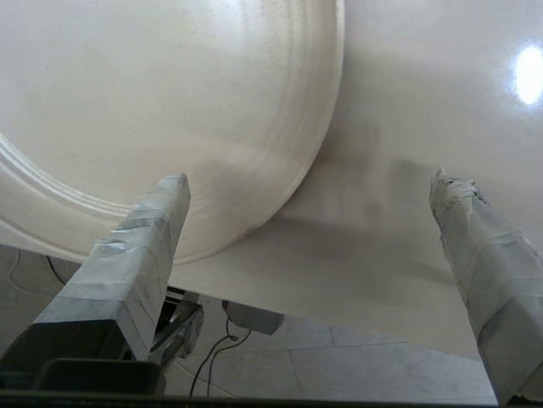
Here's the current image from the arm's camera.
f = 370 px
Judge whether point (358,101) lies more than 20 cm away from the camera. Write 1 for yes and 0 for no.
0
How far from the camera would you say point (271,242) is?
19.5 cm
Camera distance of point (495,273)?
8.5 cm
Say how much deeper point (407,239) sits than point (472,85).
3.5 cm
How much distance separates the camera from point (476,131)?
15.3 cm
Let me know the depth of point (501,29).
13.5 cm
What's the distance between point (476,131) and point (407,239)?
6.0 cm
